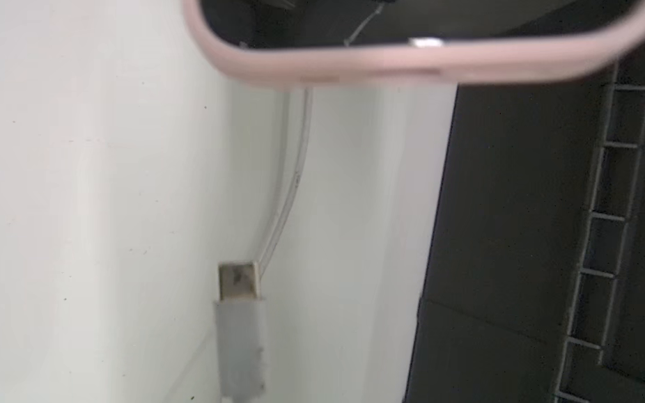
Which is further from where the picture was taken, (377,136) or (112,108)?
(377,136)

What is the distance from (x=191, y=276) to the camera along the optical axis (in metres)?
0.230

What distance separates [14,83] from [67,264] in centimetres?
7.3

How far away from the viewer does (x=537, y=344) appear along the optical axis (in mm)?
276

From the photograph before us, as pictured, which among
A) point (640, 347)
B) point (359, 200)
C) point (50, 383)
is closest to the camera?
point (50, 383)

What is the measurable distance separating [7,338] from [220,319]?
148 mm

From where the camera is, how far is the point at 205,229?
233 millimetres

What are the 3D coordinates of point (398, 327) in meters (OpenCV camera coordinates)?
(0.049, 0.082, 0.342)

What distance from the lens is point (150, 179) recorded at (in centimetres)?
21.0

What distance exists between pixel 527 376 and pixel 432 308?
72mm

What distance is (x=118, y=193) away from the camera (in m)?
0.200

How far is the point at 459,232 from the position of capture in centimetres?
32.6

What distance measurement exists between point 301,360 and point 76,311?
140 millimetres

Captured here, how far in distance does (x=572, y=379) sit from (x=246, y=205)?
0.595 feet

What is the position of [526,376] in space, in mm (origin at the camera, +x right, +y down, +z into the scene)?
(107, 89, 279)

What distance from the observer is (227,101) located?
9.15 inches

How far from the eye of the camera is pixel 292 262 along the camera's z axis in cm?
27.3

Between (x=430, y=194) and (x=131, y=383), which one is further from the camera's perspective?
(x=430, y=194)

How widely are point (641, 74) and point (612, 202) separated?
5.8 cm

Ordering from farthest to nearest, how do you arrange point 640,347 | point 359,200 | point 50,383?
point 359,200
point 640,347
point 50,383

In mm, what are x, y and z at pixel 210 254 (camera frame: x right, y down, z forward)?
(-59, 25, 236)

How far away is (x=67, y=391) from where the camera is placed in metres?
0.194

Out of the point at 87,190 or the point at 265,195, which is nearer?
the point at 87,190
